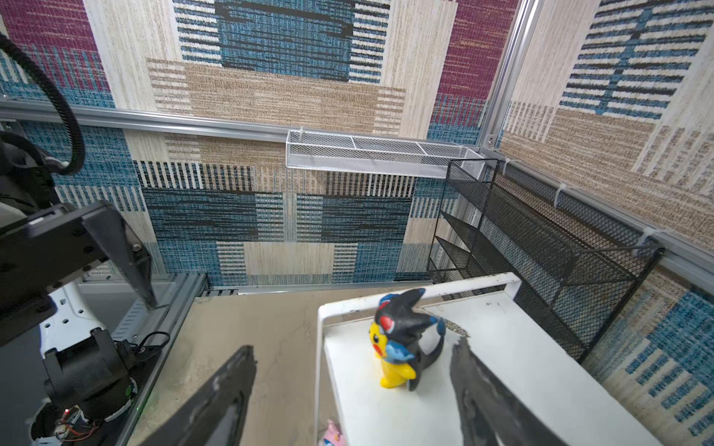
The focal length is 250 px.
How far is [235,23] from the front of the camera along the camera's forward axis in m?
0.474

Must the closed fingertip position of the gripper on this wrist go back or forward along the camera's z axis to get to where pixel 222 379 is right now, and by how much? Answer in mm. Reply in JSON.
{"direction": "back", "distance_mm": 19}

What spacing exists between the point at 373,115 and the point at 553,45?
36.4cm

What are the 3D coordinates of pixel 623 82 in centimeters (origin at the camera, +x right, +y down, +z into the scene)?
(40.1, -19.1, 37.2)

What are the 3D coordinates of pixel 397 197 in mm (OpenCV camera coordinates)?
(124, -57, 705)

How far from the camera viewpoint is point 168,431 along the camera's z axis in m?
0.059

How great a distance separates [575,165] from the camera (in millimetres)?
444

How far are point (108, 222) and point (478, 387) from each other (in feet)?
0.859

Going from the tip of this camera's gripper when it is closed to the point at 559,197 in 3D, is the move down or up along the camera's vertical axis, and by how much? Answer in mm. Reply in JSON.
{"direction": "up", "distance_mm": 85}

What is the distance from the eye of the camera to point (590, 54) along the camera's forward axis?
1.365 ft

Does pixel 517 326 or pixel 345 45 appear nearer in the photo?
pixel 517 326

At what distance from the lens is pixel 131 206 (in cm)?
60.5

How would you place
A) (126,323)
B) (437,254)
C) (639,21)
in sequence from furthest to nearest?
(437,254)
(126,323)
(639,21)

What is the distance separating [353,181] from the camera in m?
0.662

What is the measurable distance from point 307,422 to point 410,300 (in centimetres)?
42.0

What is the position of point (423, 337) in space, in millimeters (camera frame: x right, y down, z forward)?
(59, 93, 212)

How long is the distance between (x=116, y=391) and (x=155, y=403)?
0.067 metres

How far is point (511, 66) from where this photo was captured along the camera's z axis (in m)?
0.562

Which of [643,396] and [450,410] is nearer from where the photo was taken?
[450,410]

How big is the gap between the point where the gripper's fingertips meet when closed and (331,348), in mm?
112

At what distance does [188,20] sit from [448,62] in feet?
1.726

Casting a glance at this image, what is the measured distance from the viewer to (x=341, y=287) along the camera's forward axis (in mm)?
794

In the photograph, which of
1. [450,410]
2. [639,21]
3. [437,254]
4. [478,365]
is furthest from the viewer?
[437,254]

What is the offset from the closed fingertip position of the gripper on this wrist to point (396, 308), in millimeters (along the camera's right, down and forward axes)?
(28, 2, 64)

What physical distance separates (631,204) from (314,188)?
58.7cm

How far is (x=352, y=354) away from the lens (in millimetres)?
194

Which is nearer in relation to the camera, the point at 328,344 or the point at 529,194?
the point at 328,344
